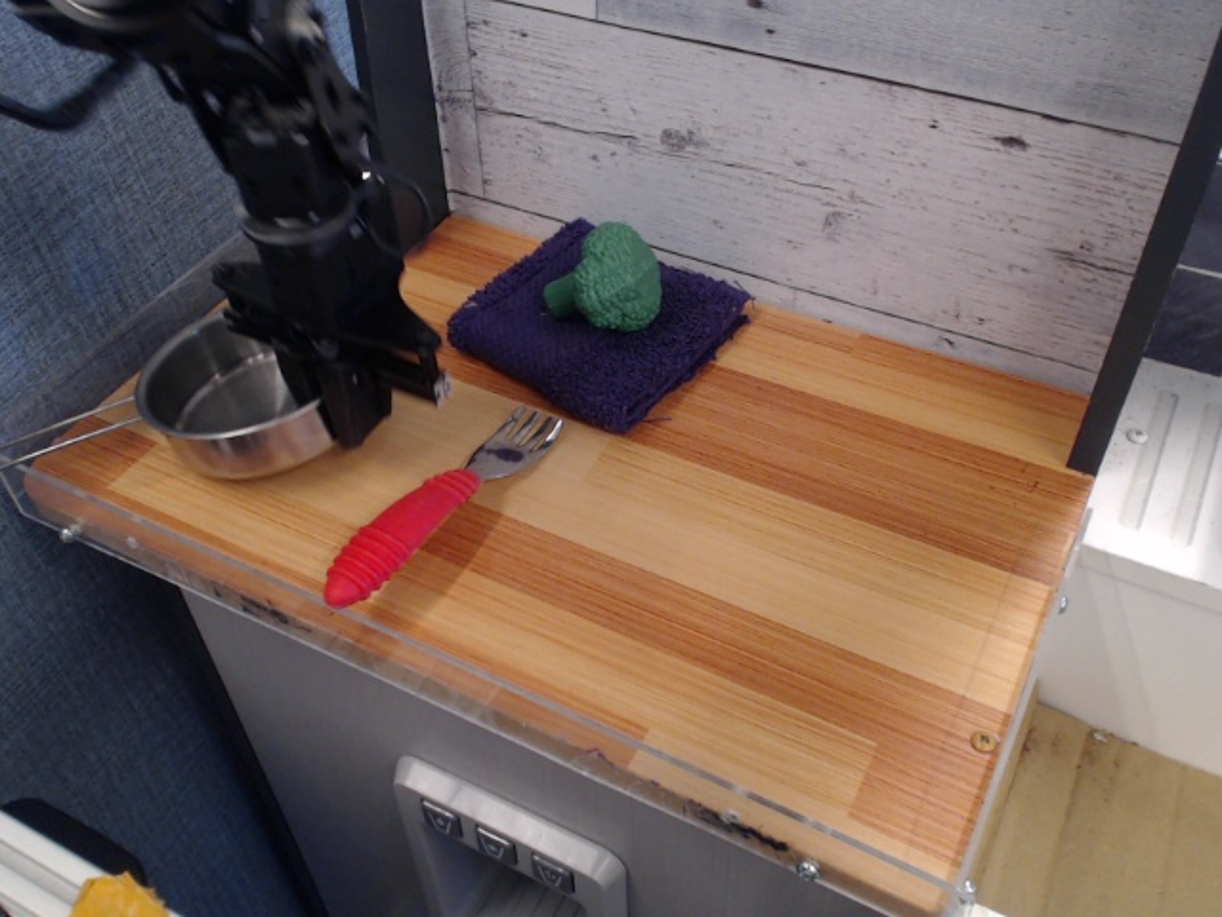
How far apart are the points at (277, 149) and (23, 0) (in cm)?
9.4
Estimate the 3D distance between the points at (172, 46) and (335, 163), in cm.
7.8
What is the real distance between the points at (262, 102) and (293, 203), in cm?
3.4
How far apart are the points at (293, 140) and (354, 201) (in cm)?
4.2
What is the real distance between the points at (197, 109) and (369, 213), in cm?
7.2
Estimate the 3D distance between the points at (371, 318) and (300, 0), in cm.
11.9
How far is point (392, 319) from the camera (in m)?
0.432
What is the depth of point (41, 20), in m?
0.299
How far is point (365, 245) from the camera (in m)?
0.428
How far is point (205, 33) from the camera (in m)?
0.309
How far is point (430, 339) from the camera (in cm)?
42.4
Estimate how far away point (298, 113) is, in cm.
38.3
